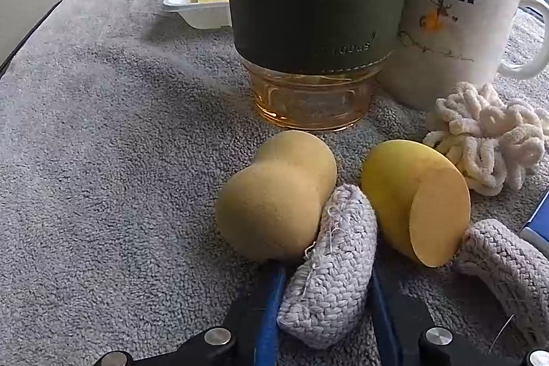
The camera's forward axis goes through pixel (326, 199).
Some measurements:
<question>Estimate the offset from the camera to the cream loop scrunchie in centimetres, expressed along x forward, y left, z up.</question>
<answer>14.3, -7.5, 1.7</answer>
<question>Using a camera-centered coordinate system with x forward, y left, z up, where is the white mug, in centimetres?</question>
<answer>16.1, -7.0, 8.3</answer>
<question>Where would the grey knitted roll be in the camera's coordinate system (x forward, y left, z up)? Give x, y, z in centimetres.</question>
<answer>10.5, -0.1, -2.6</answer>
